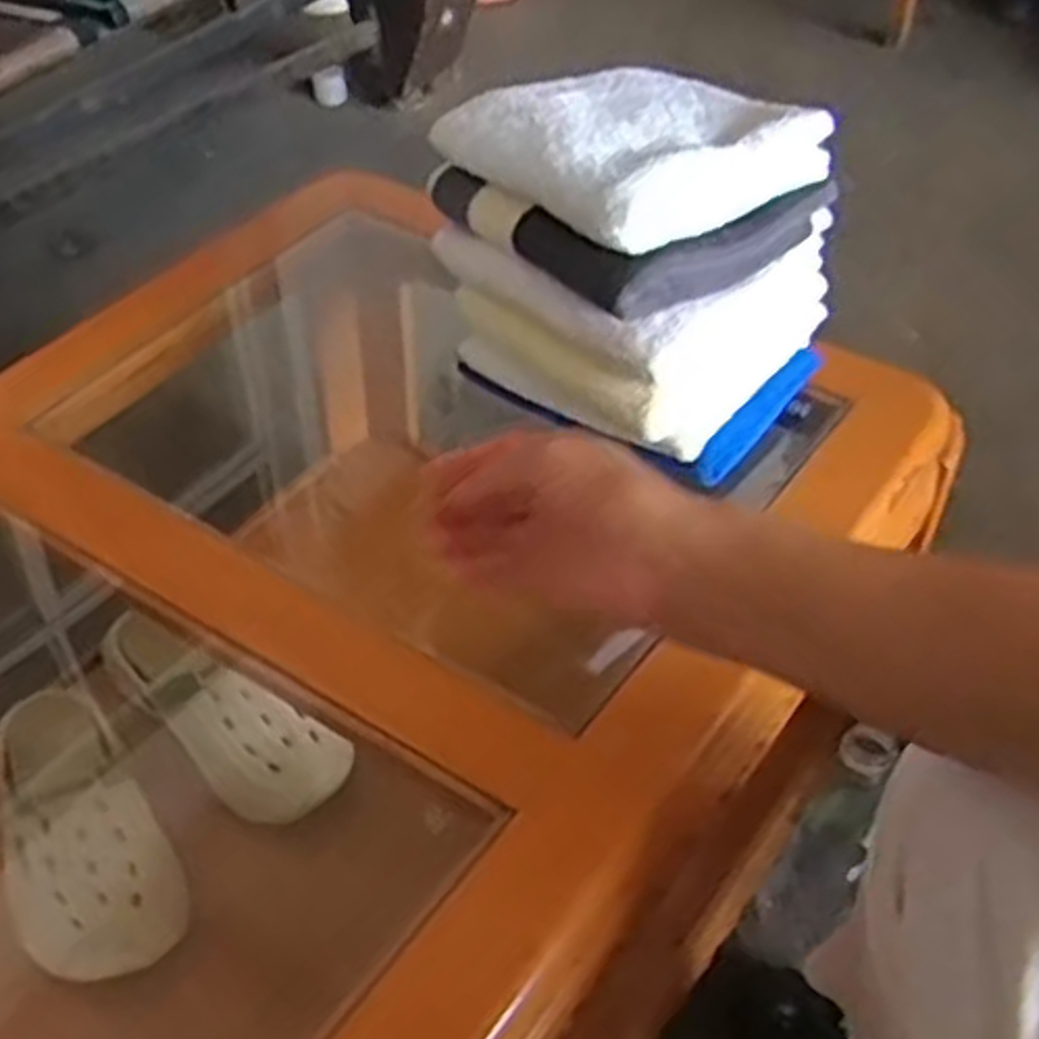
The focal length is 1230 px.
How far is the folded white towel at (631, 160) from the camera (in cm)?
72.3
